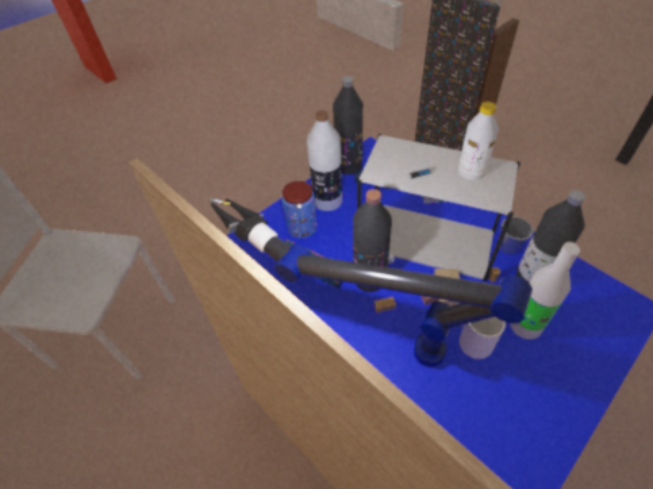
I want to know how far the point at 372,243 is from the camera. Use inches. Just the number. 39.4
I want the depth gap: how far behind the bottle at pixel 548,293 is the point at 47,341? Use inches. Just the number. 48.5
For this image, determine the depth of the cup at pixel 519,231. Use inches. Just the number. 47.3
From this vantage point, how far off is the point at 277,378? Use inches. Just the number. 47.0
